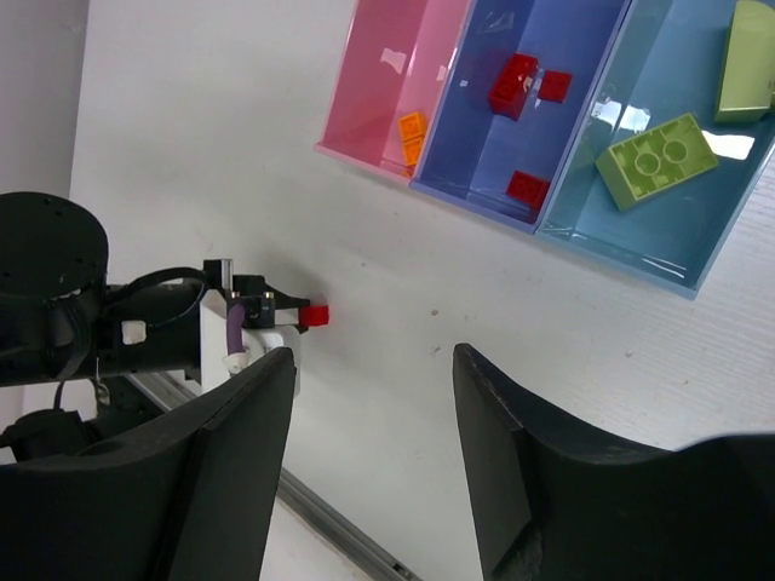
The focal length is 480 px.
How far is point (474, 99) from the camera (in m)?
0.279
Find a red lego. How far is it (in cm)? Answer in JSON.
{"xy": [510, 91], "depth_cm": 28.6}
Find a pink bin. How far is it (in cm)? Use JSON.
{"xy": [402, 41], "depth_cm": 32.0}
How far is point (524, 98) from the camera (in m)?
0.293
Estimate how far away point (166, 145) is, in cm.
49.3
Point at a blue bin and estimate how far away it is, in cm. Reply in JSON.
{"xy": [662, 73], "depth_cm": 25.5}
